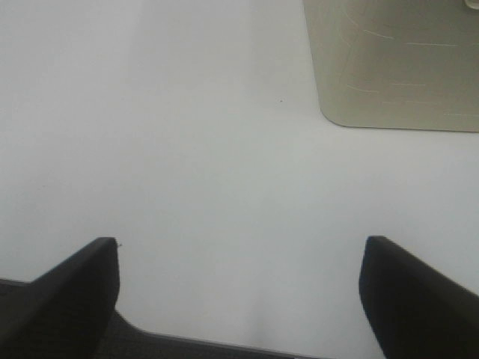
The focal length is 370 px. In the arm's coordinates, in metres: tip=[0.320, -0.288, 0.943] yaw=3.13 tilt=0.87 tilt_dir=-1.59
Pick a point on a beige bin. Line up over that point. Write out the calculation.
Beige bin: pixel (397, 61)
Going straight down, the gripper lands at: (230, 330)
Gap right in the image ≈ 0.133 m
Gap up in the image ≈ 0.195 m
Image right, in the arm's axes = (cos(yaw), sin(yaw)) = (cos(3.13), sin(3.13)) = (-1.000, 0.012)
Image up, in the arm's axes = (-sin(yaw), cos(yaw)) = (-0.012, -1.000)
Move = gap right × image right + gap up × image up = 0.133 × (-1.000, 0.012) + 0.195 × (-0.012, -1.000) = (-0.135, -0.193) m
Target = tip + move = (0.320, -0.288) + (-0.135, -0.193) = (0.185, -0.481) m
Length of the move = √((-0.135)² + (-0.193)²) = 0.236 m
Already lined up (within 0.02 m)? 0.236 ≥ 0.02, so no
